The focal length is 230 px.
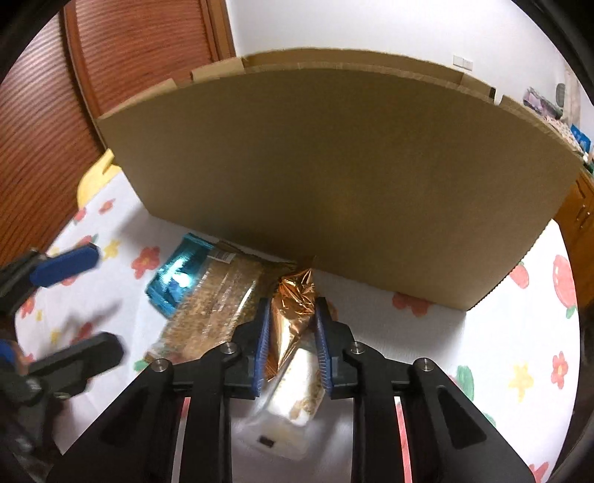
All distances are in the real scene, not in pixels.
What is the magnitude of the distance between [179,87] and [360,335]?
0.527ft

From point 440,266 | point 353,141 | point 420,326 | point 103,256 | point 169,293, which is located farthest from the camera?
point 103,256

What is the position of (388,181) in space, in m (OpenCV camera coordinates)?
(0.036, -0.024, 0.078)

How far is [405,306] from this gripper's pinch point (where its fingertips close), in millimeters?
72

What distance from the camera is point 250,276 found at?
0.13 meters

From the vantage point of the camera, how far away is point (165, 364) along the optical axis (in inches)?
2.55

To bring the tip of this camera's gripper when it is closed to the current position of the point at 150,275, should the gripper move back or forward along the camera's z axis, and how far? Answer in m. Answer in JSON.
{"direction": "forward", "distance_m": 0.038}

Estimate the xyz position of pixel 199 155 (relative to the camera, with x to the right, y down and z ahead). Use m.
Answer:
(-0.049, -0.048, 0.108)

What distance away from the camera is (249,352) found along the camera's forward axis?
0.256 ft

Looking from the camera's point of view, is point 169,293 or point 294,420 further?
point 169,293

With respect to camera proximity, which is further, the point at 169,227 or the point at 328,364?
the point at 169,227

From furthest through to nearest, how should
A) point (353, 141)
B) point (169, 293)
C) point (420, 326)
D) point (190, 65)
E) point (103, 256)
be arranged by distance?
1. point (190, 65)
2. point (103, 256)
3. point (169, 293)
4. point (420, 326)
5. point (353, 141)

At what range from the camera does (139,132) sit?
110 millimetres

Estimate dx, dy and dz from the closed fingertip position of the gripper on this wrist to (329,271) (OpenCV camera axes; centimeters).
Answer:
(2.4, -2.0, 1.9)

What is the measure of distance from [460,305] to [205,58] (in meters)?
1.30

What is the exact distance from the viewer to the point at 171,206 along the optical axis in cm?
17.5

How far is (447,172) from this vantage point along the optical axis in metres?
0.06

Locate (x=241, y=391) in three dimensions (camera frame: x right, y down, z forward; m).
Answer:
(-0.017, 0.049, 0.065)

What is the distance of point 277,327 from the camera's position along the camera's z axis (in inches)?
4.22

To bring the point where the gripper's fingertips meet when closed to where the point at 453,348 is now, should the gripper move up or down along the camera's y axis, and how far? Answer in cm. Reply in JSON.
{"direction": "down", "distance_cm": 2.7}

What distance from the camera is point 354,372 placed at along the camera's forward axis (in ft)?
0.23

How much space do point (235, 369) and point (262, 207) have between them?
8.3 centimetres

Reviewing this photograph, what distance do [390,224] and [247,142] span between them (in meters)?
0.07

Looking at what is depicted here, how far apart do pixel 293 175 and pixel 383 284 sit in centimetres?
8.7

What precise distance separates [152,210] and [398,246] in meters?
0.22

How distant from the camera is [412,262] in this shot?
10.7 cm

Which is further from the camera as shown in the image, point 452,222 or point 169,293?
point 169,293
